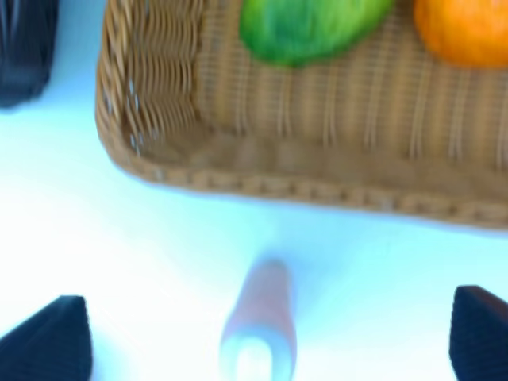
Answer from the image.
By how much, and which way, is the orange off to the side of the gripper? -> Estimate: 9.2 centimeters right.
By how much, and which way, is the green fruit off to the side of the gripper? -> Estimate: 1.0 centimeters right.
By how much, and which way, is the dark basket at (27, 20) off to the side of the gripper? -> Estimate: 11.4 centimeters left.
What distance lies between the pink white-capped bottle and the tips of the gripper? -> My estimate: 6.4 centimeters.
How far past the fingertips, in the pointing direction, is the dark basket at (27, 20)? -> Still 15.1 centimeters.
How far from the camera would you say the orange is? -> Looks like 22.0 centimeters.
